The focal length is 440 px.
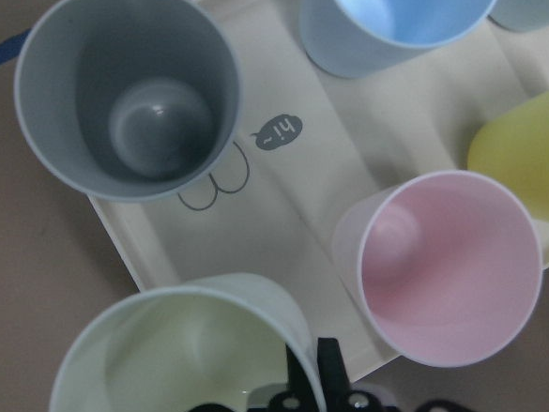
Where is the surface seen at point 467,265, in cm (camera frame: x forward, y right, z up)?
(20.4, 9.1, -2.8)

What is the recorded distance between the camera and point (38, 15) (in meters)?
0.224

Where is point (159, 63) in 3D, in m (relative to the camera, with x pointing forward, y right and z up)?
(0.206, -0.054, 0.067)

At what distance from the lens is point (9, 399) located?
8.86 inches

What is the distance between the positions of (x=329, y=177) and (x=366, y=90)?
54mm

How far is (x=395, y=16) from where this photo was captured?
240mm

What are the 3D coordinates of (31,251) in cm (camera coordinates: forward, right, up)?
(22.6, -12.5, -2.4)

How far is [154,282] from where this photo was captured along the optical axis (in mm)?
233

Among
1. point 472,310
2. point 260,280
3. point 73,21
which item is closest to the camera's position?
point 73,21

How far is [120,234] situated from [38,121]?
0.086 m

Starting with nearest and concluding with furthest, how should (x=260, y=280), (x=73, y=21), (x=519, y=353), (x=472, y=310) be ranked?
(x=73, y=21) → (x=472, y=310) → (x=260, y=280) → (x=519, y=353)

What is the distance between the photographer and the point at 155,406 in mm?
179

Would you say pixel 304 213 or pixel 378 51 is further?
pixel 304 213

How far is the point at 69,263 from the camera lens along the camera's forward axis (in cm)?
22.8

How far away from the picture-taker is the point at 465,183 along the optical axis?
0.571ft

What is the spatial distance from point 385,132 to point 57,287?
0.197m

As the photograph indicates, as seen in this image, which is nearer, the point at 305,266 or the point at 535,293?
the point at 535,293

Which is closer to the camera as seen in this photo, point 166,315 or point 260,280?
point 166,315

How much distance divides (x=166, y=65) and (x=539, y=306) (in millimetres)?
256

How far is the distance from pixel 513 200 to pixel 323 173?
102 millimetres

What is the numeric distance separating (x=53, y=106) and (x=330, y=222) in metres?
0.148

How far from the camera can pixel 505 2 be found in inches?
9.16

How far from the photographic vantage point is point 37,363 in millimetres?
227
